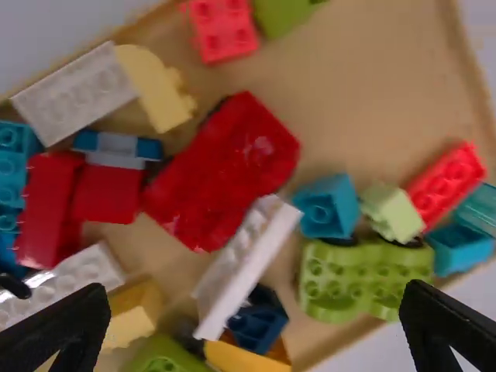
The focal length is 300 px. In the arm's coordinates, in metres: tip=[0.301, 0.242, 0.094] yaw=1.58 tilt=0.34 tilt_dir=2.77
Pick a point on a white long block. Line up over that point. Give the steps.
White long block: pixel (246, 268)
Where the gripper would land: (235, 224)
Offset right in the image: about 0.006 m
Offset up in the image: about -0.027 m
Image right, in the arm's axes = (cos(yaw), sin(yaw)) = (cos(1.58), sin(1.58)) = (-0.009, 1.000)
Image up, in the arm's axes = (-sin(yaw), cos(yaw)) = (-1.000, -0.009)
Move = offset right * image right + offset up * image up = 0.006 * (-0.009, 1.000) + (-0.027) * (-1.000, -0.009) = (0.027, 0.006) m
Goal = tip + move = (0.301, 0.242) + (0.027, 0.006) = (0.328, 0.248) m
Distance to move = sqrt(0.027^2 + 0.006^2) = 0.028 m
Already lined up (within 0.02 m)? 0.028 >= 0.02, so no
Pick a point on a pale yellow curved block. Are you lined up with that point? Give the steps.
Pale yellow curved block: pixel (160, 87)
Where the gripper would land: (235, 224)
Offset right in the image: about -0.040 m
Offset up in the image: about 0.079 m
Image right, in the arm's axes = (cos(yaw), sin(yaw)) = (cos(1.58), sin(1.58)) = (-0.009, 1.000)
Image up, in the arm's axes = (-sin(yaw), cos(yaw)) = (-1.000, -0.009)
Move = offset right * image right + offset up * image up = -0.040 * (-0.009, 1.000) + 0.079 * (-1.000, -0.009) = (-0.079, -0.041) m
Goal = tip + move = (0.301, 0.242) + (-0.079, -0.041) = (0.222, 0.201) m
Distance to move = sqrt((-0.079)^2 + (-0.041)^2) = 0.089 m
Lined up (within 0.02 m)? 0.089 >= 0.02, so no
